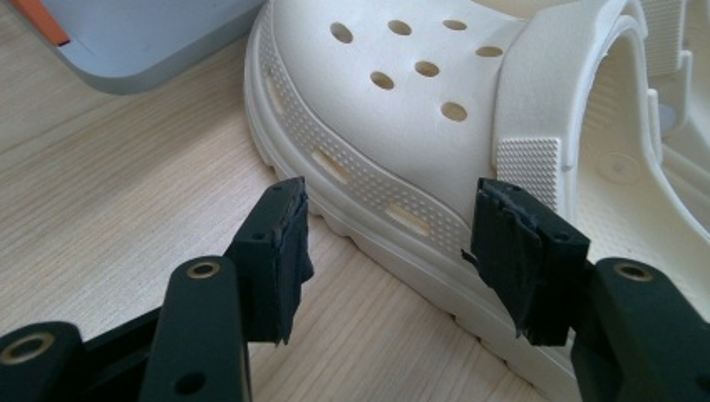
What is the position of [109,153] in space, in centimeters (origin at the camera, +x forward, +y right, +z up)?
(15.9, -10.8, 2.1)

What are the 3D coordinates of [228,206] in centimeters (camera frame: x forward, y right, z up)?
(16.3, -5.7, -0.3)

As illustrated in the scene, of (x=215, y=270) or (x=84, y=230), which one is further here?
(x=84, y=230)

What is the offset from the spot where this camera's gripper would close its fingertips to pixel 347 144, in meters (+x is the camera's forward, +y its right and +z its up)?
(0.021, -0.013, 0.022)

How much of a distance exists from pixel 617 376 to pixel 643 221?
140 mm

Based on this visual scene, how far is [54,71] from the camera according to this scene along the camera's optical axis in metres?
0.17

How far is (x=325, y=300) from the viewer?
15.8cm

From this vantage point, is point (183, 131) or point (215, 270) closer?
point (215, 270)

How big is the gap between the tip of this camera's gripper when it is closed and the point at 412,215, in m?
0.03

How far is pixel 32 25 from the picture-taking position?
0.16 meters

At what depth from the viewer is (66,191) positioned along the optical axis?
150 mm

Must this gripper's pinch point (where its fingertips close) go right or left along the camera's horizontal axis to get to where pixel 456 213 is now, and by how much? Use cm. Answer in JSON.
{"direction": "right", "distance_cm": 2.5}

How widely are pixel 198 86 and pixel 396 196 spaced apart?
11.9cm

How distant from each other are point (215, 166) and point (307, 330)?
8.5 cm

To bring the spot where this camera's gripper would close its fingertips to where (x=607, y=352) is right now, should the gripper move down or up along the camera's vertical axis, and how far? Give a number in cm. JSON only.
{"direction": "down", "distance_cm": 2.5}

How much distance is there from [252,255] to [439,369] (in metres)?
0.12

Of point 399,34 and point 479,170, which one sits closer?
point 479,170

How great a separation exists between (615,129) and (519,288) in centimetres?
11.3

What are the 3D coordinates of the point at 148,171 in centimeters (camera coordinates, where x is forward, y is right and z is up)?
(16.0, -9.2, 1.3)

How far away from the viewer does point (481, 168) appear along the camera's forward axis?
0.12 m

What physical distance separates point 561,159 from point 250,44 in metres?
0.13

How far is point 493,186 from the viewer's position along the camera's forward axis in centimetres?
9.8

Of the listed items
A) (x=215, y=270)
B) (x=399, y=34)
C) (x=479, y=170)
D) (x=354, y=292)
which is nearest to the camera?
(x=215, y=270)

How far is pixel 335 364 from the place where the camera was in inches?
5.88

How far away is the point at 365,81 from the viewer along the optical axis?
12.9cm

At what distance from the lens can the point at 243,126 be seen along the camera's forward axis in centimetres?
18.0

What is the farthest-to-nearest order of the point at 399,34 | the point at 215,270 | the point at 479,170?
the point at 399,34 → the point at 479,170 → the point at 215,270
